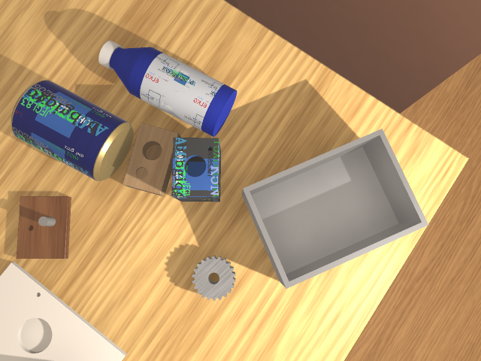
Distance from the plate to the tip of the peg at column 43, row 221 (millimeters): 21 millimeters
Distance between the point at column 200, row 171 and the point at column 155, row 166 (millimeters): 58 millimeters
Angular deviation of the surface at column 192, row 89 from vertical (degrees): 89 deg
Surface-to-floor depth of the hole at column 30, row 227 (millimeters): 5 millimeters
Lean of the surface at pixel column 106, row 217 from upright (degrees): 90 deg
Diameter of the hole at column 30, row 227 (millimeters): 6 millimeters
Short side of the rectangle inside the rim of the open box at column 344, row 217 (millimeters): 100 millimeters
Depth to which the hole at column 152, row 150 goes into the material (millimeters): 21 millimeters
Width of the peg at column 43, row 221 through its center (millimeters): 11 millimeters
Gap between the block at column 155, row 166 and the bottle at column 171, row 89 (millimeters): 15 millimeters
